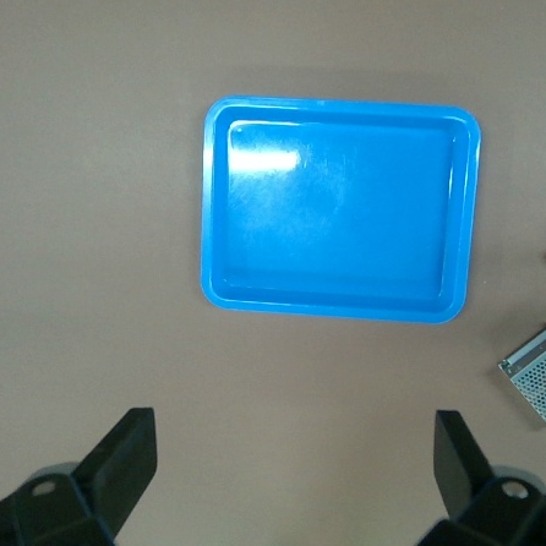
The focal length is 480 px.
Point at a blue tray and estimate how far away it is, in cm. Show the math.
Location: (338, 202)
Edge pixels: (203, 202), (472, 216)
Span in the image = sqrt((472 - 203)^2 + (216 - 202)^2) = 269 px
Physical span ≈ 33.1 cm
Distance from the camera = focal length * physical span / span in the image = 480 * 33.1 / 269 = 59.1 cm
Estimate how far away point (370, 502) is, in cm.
66.3
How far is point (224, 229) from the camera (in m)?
0.615
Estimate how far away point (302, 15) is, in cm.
57.9
